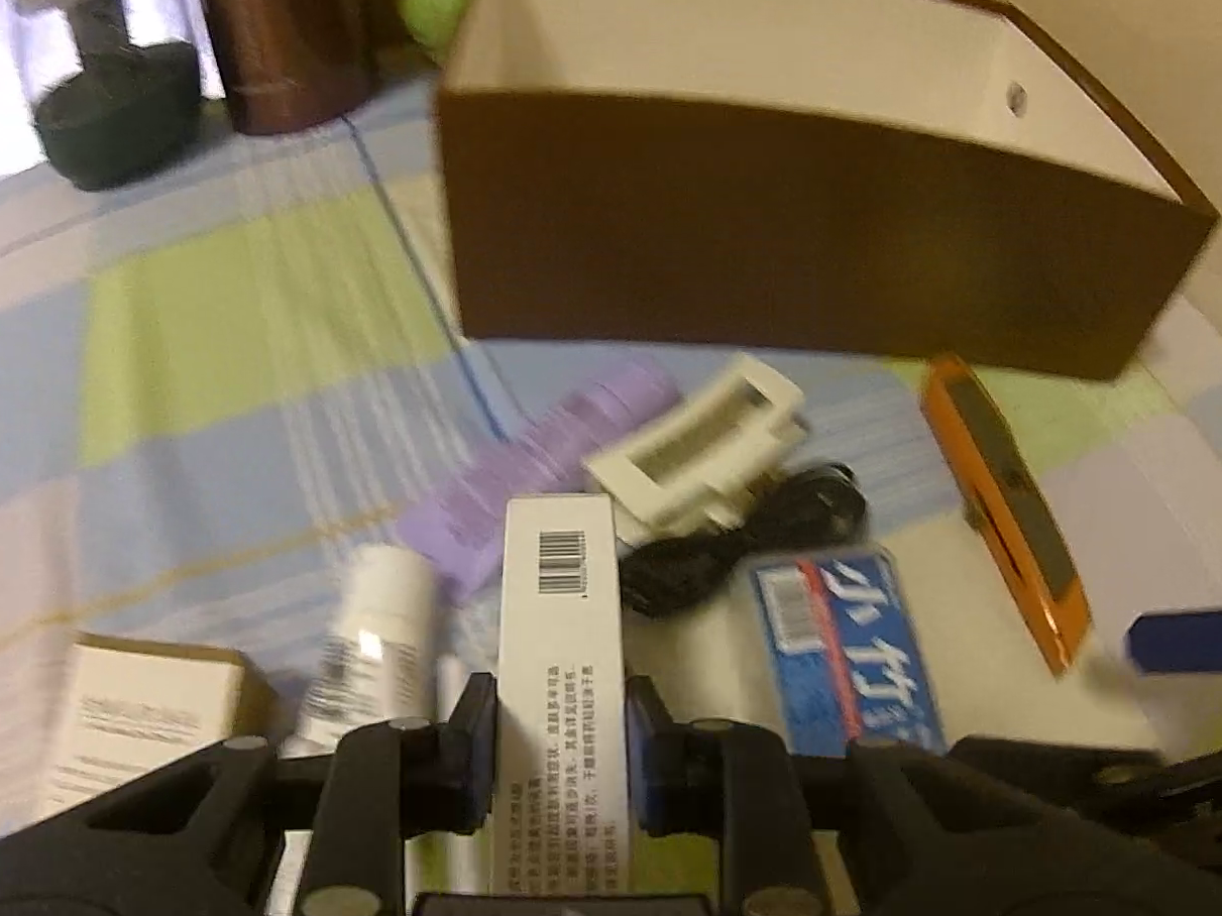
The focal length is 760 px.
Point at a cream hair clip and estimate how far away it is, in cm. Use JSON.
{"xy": [700, 450], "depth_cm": 25.5}
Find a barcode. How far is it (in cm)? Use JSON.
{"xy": [563, 563], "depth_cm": 16.5}
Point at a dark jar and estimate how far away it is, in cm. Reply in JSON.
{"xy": [109, 92], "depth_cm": 34.8}
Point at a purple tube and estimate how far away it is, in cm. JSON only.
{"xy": [545, 464], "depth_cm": 25.8}
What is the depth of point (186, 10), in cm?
35.8
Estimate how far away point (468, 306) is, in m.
0.297
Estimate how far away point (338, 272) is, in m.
0.343
